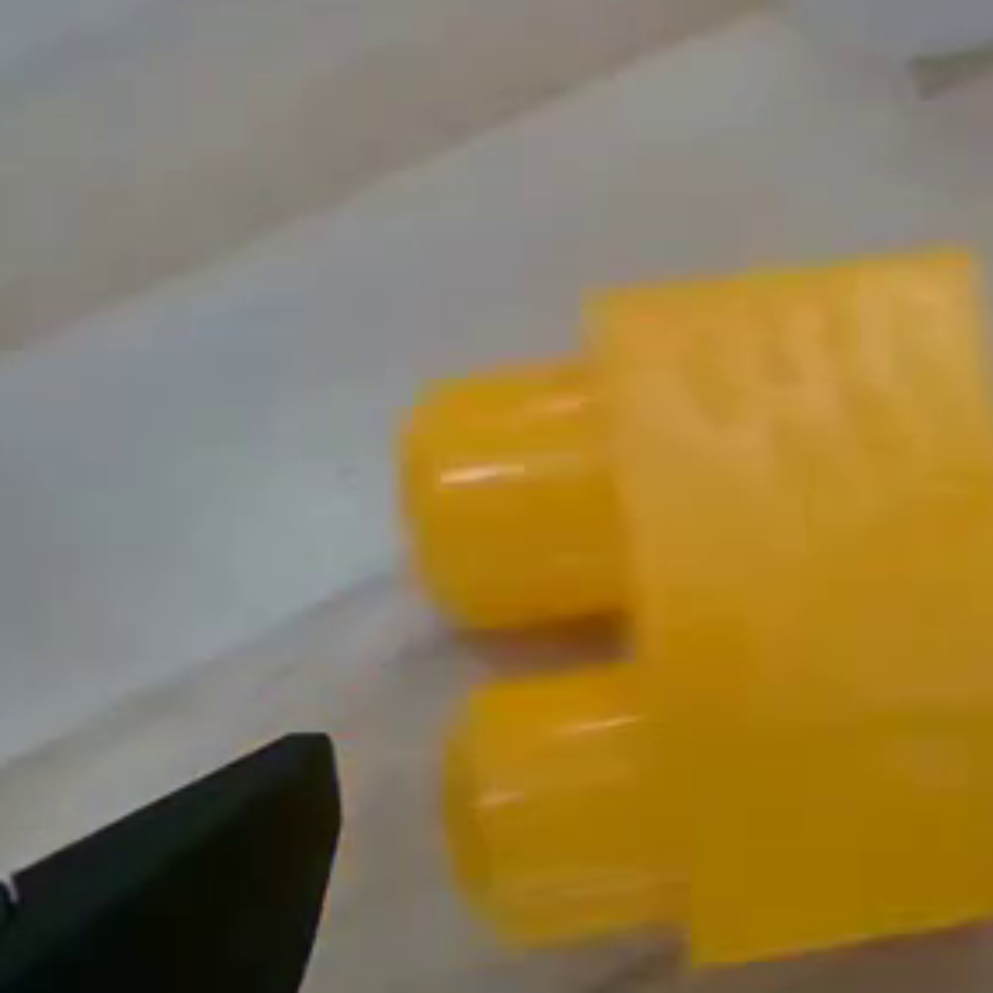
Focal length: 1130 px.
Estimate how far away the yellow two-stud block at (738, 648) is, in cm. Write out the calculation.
True span: about 6.3 cm
Endpoints: (686, 285), (782, 952)
Span in pixels = sqrt((782 - 686)^2 + (952 - 285)^2) = 674 px
Distance = focal length * true span / span in pixels = 1130 * 6.3 / 674 = 10.6 cm
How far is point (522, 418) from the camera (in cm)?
10.7
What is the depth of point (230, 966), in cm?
8.4
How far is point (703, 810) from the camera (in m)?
0.101
